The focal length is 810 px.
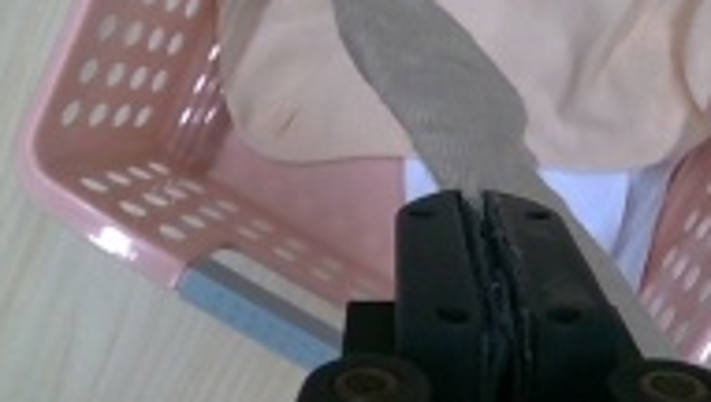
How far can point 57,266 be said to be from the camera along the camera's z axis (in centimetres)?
35.1

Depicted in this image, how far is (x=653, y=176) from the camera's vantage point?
28.3cm

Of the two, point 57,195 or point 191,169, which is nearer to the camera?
point 57,195

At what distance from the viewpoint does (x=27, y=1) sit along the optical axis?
341mm

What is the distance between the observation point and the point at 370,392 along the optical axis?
7.5 centimetres

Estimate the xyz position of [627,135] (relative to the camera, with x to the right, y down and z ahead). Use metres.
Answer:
(0.094, -0.022, 0.273)

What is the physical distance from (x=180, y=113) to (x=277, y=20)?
5.6 cm

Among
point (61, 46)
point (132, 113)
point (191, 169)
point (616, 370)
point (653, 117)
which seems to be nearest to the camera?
point (616, 370)

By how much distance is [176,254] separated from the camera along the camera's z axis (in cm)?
24.9

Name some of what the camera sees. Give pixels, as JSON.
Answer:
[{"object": "brownish-grey sock", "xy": [433, 91]}]

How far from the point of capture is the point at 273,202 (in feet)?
1.063

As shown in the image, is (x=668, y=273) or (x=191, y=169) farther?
(x=191, y=169)

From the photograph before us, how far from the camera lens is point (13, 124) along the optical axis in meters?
0.348

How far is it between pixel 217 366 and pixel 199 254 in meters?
0.099

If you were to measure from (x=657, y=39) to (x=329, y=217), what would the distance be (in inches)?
5.43

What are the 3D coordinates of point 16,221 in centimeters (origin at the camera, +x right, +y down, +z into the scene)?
(-14.4, 0.9, 35.2)

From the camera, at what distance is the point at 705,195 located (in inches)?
10.68

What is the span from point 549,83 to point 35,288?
0.232m
